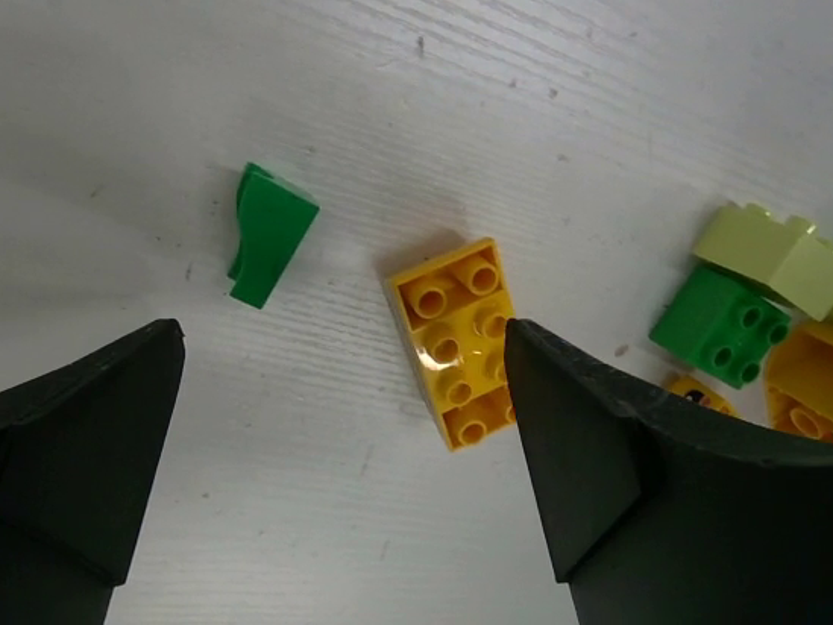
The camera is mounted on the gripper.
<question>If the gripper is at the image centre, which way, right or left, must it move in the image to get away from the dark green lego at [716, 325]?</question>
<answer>left</answer>
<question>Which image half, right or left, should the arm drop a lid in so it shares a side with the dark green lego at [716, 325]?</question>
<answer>right</answer>
